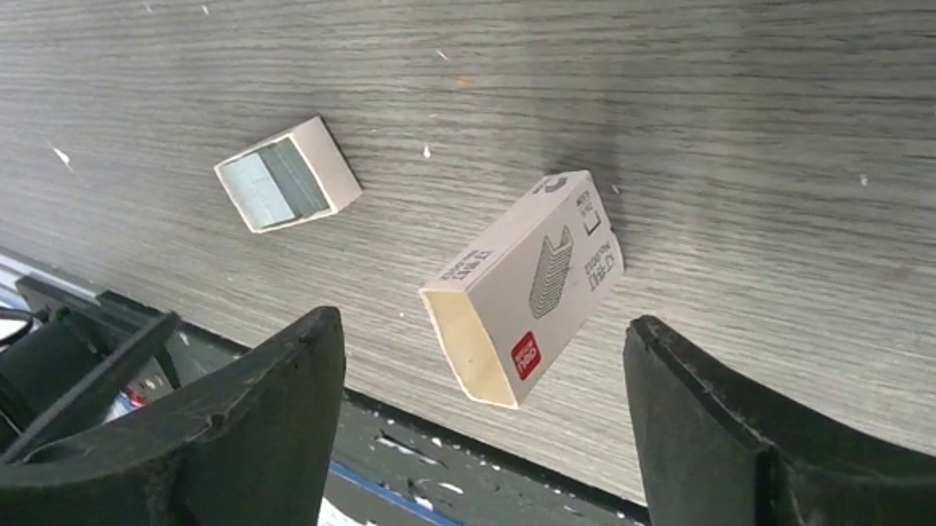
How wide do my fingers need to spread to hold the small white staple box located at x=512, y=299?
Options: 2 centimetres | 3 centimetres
3 centimetres
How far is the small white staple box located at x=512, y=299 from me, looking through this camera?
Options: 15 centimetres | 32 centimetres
15 centimetres
